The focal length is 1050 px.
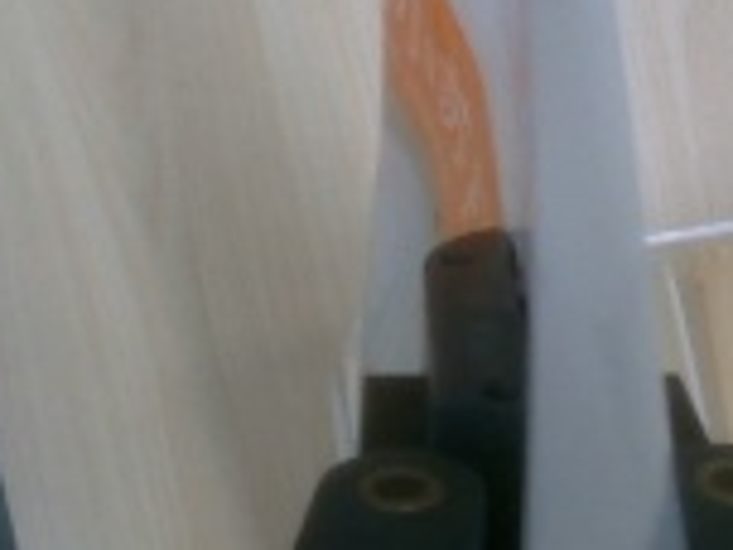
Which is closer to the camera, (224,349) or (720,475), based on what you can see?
(720,475)

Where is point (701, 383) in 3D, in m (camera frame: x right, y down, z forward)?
(0.087, 0.028, 0.269)

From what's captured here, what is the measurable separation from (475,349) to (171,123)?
0.26 m

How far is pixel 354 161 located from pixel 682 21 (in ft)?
0.38

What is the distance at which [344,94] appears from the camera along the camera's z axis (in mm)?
332

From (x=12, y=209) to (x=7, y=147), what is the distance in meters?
0.02

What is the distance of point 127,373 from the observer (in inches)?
12.94

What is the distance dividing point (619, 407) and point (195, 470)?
26.0 cm

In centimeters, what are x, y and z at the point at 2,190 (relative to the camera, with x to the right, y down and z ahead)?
(-11.4, -2.7, 33.4)

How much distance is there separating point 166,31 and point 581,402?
28.0 cm

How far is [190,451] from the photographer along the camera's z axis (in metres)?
0.33

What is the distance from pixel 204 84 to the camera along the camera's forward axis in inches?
13.14

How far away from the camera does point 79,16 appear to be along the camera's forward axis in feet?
1.10

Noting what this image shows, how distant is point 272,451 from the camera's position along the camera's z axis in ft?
1.07

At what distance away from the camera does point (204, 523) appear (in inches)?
12.80

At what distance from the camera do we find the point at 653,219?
32.4cm

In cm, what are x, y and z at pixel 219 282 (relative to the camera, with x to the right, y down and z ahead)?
(-4.6, 0.2, 33.0)

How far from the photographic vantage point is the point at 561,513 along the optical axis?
7.7cm
